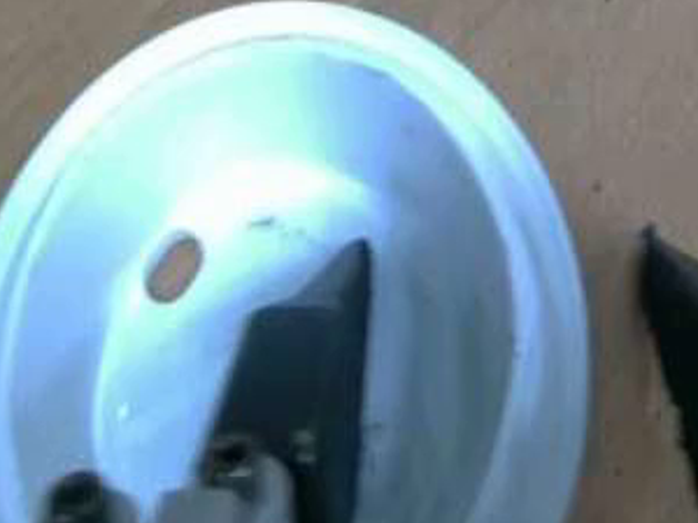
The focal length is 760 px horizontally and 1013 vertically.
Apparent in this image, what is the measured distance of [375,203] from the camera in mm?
148

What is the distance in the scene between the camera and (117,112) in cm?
14.0

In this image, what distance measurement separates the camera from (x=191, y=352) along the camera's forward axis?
0.14 metres

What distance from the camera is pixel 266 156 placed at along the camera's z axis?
153 millimetres

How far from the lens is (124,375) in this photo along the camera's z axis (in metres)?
0.14

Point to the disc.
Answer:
[450,407]

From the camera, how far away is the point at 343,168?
5.94 inches
